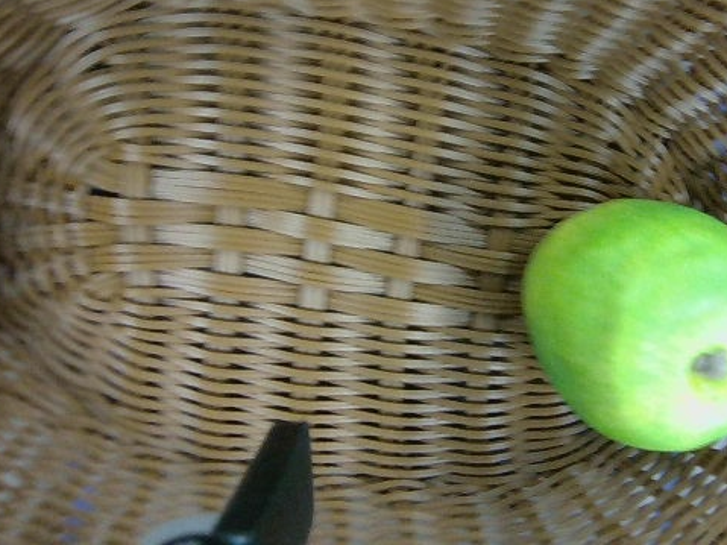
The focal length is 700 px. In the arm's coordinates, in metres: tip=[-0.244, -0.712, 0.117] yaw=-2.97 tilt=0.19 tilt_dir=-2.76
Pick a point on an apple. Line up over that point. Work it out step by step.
Apple: pixel (657, 325)
Where the gripper would land: (449, 318)
Gap right in the image ≈ 0.053 m
Gap up in the image ≈ 0.010 m
Image right, in the arm's axes = (cos(yaw), sin(yaw)) = (cos(-2.97), sin(-2.97)) = (-0.985, -0.171)
Image up, in the arm's axes = (-sin(yaw), cos(yaw)) = (0.171, -0.985)
Move = gap right * image right + gap up * image up = 0.053 * (-0.985, -0.171) + 0.010 * (0.171, -0.985) = (-0.050, -0.019) m
Goal = tip + move = (-0.244, -0.712) + (-0.050, -0.019) = (-0.294, -0.731) m
Distance to move = sqrt((-0.050)^2 + (-0.019)^2) = 0.053 m
Lined up already (within 0.02 m)? 0.053 >= 0.02, so no
